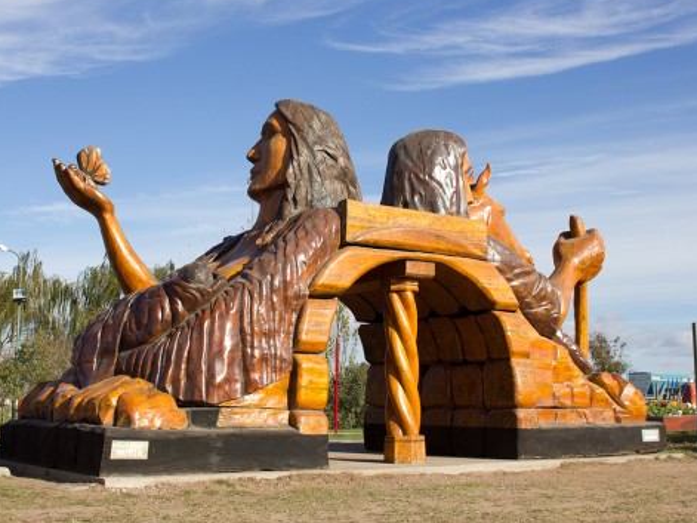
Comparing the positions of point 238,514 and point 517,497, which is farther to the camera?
point 517,497

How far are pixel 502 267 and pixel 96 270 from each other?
57.7ft

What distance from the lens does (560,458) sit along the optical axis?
10072 millimetres

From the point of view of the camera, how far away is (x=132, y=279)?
9.55 m

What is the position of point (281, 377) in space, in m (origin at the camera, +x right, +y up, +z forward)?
(-0.60, -1.03, 8.52)

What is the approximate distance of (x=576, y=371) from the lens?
35.1ft

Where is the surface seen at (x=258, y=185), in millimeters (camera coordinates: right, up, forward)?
(-931, 778, 9800)

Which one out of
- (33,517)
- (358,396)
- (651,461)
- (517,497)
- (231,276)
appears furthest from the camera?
(358,396)

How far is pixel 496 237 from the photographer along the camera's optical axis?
1109 cm

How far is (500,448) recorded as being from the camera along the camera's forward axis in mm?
10049

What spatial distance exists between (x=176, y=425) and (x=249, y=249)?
2.18m

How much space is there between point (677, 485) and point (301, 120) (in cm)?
485

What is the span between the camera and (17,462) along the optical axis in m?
8.88

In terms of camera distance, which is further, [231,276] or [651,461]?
[651,461]

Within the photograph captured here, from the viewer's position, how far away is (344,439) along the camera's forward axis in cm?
1497

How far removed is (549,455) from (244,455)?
3566mm

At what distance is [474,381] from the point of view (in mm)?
10479

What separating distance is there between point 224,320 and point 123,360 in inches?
40.3

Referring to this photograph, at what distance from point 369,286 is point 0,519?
5350 millimetres

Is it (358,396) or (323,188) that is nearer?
(323,188)

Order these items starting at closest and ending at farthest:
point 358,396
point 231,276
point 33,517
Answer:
point 33,517
point 231,276
point 358,396

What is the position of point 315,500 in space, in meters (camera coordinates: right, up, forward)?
(-0.24, -1.72, 6.90)

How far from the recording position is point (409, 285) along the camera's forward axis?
31.0 feet
